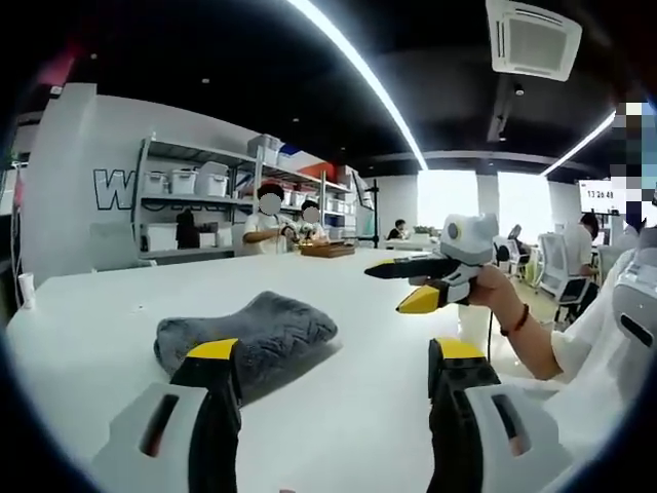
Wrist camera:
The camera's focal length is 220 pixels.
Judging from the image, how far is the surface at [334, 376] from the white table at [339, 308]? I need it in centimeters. 25.3 centimeters
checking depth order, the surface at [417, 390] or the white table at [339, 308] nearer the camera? The surface at [417, 390]
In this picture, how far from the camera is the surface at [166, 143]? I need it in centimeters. 151.6 centimeters
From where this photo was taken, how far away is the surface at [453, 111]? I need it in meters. 2.642 meters
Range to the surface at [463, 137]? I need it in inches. 135.3 inches
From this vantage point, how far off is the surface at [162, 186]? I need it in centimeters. 166.9 centimeters
